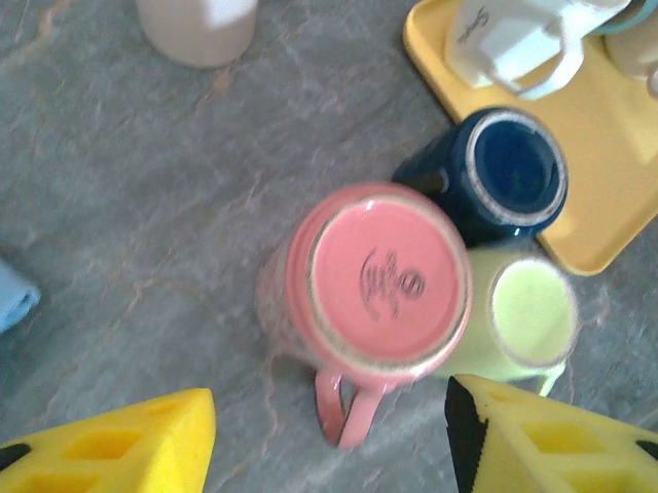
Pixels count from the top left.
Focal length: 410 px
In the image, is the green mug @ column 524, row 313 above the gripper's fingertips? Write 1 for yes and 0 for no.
1
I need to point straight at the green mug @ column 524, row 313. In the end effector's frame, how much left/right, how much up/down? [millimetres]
97 to the right / 45 down
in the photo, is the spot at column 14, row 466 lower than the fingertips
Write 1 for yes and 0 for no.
1
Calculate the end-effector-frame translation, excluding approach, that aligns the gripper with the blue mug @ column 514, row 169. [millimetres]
111 to the right / 9 up
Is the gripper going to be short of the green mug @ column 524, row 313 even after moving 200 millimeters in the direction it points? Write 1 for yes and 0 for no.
0
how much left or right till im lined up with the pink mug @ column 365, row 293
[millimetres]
15 to the right
